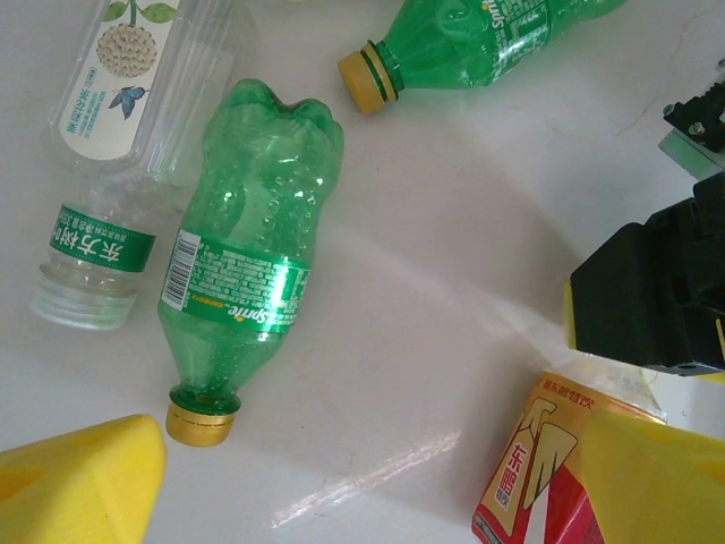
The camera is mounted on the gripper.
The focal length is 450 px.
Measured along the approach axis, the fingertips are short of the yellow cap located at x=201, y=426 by 0.076 m.
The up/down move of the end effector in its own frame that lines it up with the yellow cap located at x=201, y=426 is 0.074 m down.
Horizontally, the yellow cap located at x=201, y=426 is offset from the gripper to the left.
